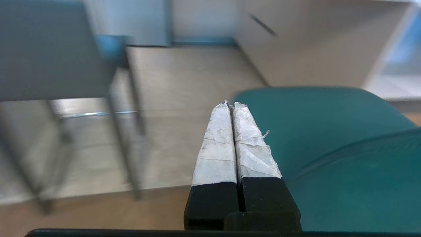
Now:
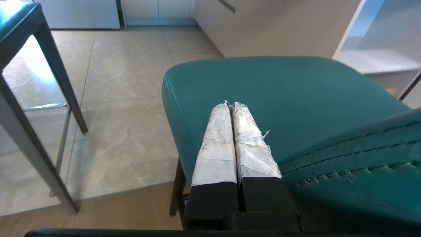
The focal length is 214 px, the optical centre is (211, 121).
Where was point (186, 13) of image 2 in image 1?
[228, 33]
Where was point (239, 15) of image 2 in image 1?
[278, 38]
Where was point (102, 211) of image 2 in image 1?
[157, 201]
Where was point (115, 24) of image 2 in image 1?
[163, 41]
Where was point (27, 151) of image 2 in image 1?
[119, 145]
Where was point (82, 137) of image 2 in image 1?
[140, 138]
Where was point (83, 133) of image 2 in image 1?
[142, 135]
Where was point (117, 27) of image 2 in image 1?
[165, 44]
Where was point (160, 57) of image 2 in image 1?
[203, 73]
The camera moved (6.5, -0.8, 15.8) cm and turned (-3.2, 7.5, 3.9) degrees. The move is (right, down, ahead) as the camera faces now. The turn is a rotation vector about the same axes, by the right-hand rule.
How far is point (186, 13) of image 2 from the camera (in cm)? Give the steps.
In image 1: (228, 33)
Lens distortion: small
Without the rotation = (228, 33) rotated by (3.2, -7.5, -3.9) degrees = (193, 19)
Shift in x = 193 - 186 = 7 px, too small to triangulate
Depth by eye ≈ 227.3 cm
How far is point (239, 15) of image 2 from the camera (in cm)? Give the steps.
In image 1: (278, 38)
Lens distortion: small
Without the rotation = (278, 38) rotated by (3.2, -7.5, -3.9) degrees = (243, 23)
Shift in y = 23 - 15 = 8 px, too small to triangulate
Depth by eye ≈ 134.5 cm
